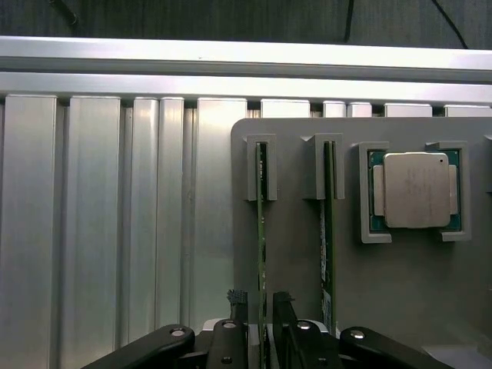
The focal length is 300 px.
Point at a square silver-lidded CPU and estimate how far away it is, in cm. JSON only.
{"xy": [416, 176], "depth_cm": 17.0}
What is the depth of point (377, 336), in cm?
9.9
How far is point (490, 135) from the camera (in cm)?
18.8
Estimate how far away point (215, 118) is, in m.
0.189
